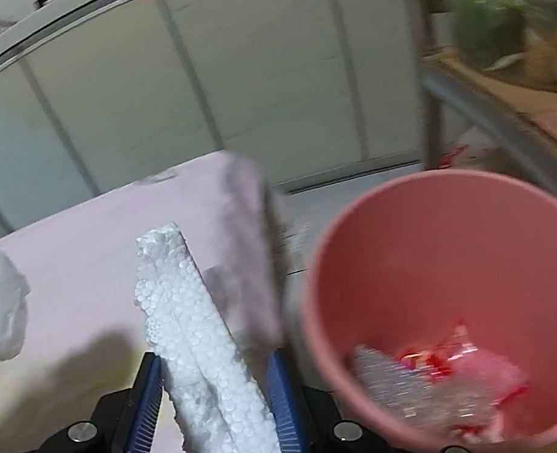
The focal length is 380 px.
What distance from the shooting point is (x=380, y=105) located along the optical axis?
1.003 m

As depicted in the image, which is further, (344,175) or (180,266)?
(344,175)

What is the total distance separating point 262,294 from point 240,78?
2.539 feet

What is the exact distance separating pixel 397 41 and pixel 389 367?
2.912 ft

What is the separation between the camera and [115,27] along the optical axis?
2.508ft

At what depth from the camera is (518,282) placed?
0.280 meters

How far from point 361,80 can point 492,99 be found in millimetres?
671

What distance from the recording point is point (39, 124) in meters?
0.866

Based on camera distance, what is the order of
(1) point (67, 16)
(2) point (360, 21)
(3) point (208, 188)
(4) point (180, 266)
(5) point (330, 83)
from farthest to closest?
1. (5) point (330, 83)
2. (2) point (360, 21)
3. (1) point (67, 16)
4. (3) point (208, 188)
5. (4) point (180, 266)

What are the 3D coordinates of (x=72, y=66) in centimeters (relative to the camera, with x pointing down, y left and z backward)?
(-42.9, 50.8, -79.7)

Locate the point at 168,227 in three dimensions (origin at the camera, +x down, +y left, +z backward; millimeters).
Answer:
(0, 43, -145)

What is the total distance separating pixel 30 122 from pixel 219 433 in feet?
3.503

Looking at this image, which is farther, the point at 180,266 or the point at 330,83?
the point at 330,83

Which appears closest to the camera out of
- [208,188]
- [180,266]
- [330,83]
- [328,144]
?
[180,266]

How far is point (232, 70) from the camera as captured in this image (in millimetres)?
890

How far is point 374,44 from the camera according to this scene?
88.8 centimetres

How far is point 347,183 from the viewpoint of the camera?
1.154 meters

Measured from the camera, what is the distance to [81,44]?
76.7cm

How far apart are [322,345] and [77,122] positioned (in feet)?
3.168

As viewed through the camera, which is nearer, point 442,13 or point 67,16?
point 442,13

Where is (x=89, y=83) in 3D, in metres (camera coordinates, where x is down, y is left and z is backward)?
(-0.386, 0.473, -0.837)

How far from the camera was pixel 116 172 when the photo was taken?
3.311ft

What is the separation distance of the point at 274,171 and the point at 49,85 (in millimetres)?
686
